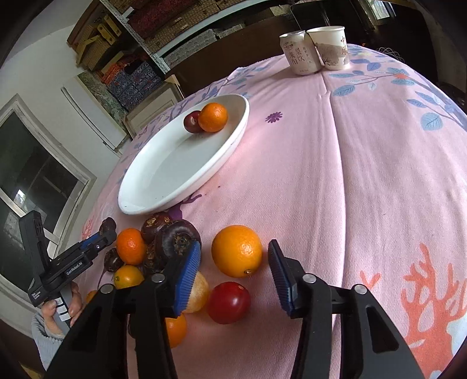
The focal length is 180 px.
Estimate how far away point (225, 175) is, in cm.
20.1
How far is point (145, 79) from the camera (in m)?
1.046
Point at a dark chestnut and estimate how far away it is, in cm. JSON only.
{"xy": [151, 226], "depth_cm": 17.9}
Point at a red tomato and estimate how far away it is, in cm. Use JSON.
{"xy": [229, 301], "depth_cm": 9.6}
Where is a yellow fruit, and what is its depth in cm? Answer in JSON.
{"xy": [235, 249], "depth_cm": 11.0}
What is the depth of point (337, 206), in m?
0.116
